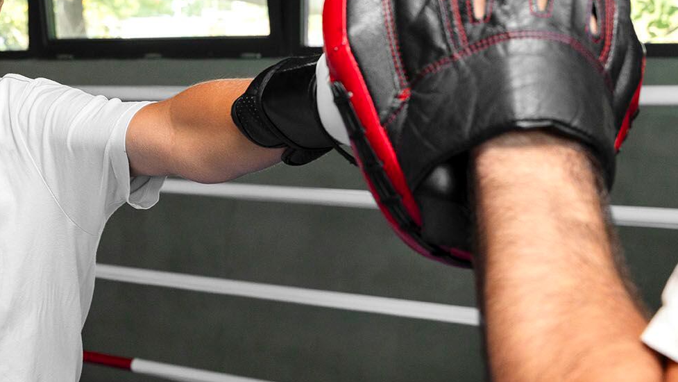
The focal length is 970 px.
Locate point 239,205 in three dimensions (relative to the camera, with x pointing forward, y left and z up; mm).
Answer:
(3940, 410, -61)

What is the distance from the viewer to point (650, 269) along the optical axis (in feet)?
10.7

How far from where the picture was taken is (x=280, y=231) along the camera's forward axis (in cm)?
387

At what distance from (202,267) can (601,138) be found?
11.7 ft

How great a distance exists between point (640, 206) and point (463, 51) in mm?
2845

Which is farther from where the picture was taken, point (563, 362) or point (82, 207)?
point (82, 207)

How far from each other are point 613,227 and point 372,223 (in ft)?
10.4

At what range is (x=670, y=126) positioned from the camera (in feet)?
10.6

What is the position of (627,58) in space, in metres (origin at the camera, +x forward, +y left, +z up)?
(0.65, -0.19, 0.09)

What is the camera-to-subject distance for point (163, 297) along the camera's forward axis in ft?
13.6

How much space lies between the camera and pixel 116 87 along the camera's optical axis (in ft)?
7.37

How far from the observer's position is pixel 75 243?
129cm

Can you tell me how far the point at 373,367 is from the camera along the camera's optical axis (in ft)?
12.3

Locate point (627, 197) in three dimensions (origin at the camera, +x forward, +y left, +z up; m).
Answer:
(3.28, -0.95, -0.02)

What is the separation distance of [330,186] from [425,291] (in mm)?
533

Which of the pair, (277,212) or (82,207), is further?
(277,212)

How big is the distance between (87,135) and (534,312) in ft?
2.75

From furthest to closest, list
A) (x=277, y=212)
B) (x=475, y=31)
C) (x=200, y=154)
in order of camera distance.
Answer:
(x=277, y=212), (x=200, y=154), (x=475, y=31)

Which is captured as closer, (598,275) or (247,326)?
(598,275)

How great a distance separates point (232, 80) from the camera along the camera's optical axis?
1.13 metres

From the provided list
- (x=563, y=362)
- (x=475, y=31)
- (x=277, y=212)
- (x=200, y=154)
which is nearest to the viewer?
(x=563, y=362)

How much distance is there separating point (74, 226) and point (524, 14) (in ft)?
2.80

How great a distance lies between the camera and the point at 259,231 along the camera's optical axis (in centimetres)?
392
